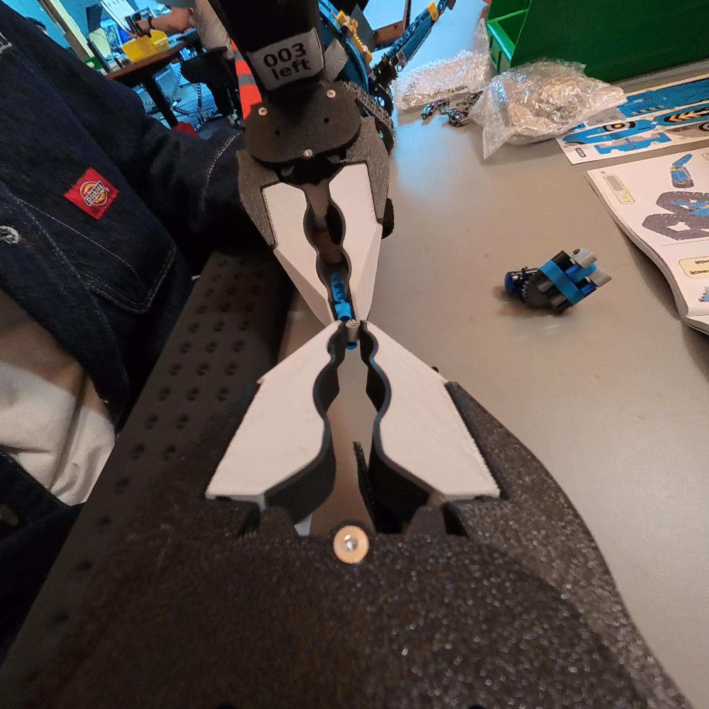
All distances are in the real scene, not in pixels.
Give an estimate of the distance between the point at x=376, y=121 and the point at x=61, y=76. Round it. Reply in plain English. A string stretched from the point at x=376, y=121 to the point at x=61, y=76 would measure 31 cm.
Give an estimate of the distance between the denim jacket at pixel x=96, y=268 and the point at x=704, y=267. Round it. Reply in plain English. A string stretched from the denim jacket at pixel x=96, y=268 to the point at x=704, y=267 would measure 41 cm.
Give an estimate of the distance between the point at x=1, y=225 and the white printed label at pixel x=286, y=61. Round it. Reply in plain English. A string stretched from the point at x=1, y=225 to the white printed label at pixel x=286, y=61 would measure 19 cm.
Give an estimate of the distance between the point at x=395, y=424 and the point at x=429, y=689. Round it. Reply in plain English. A string stretched from the point at x=395, y=424 to the point at x=429, y=689 would measure 5 cm.
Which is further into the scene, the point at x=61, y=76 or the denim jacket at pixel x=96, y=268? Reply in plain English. Between the point at x=61, y=76 and the denim jacket at pixel x=96, y=268, the greater distance from the camera belongs to the point at x=61, y=76.
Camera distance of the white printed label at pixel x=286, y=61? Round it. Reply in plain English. Seen from the camera, the white printed label at pixel x=286, y=61 lies at a depth of 17 cm.
